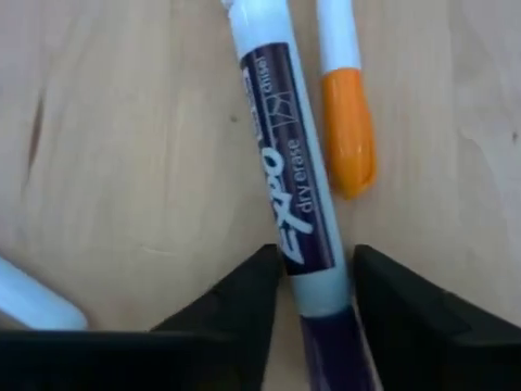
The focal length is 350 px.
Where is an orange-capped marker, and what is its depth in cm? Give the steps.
Position in the image: (347, 120)
Opposite edges: (322, 100), (366, 97)
Apparent size = √((366 − 322)² + (100 − 97)²) = 44 px
Physical size ≈ 1.2 cm
Distance from the camera = focal length × physical size / apparent size = 350 × 1.2 / 44 = 9.5 cm
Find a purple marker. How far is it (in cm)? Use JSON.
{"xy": [284, 163], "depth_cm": 8.4}
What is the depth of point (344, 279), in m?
0.09
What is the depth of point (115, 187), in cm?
10.1
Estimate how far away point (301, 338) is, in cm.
9.6
